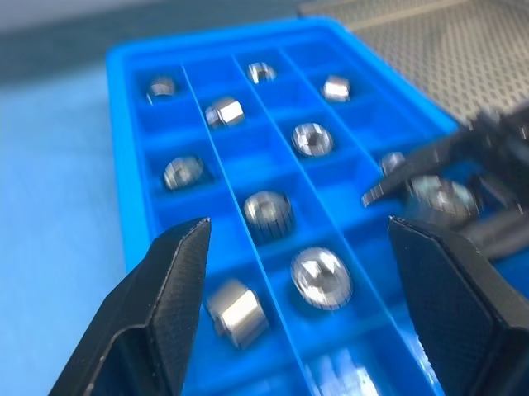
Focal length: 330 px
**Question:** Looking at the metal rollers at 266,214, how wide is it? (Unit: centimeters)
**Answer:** 3.1 cm

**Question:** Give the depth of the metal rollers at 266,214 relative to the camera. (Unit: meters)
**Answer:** 0.213 m

